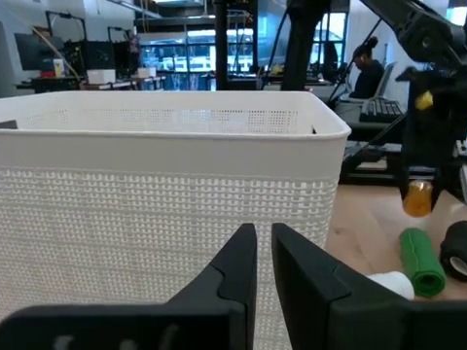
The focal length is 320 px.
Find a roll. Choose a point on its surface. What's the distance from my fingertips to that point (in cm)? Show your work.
Where the fingertips would meet: at (260, 233), depth ≈ 11.0 cm
Roll: at (424, 271), depth ≈ 34.5 cm
Forward = object depth − fingertip depth = 34.5 − 11.0 = 23.5 cm
Right of the fingertips ≈ 20.4 cm
Down from the fingertips ≈ 8.4 cm
Straight-line distance = √(forward² + right² + down²) = √(23.5² + 20.4² + 8.4²) = 32.2 cm
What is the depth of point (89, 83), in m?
3.69
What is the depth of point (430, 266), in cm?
34.9
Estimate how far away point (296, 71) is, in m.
0.63
